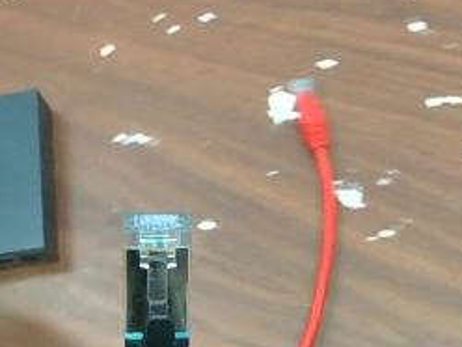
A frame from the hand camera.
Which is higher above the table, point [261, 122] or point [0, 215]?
point [0, 215]
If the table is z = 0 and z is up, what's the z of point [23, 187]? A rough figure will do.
approx. 1 inch
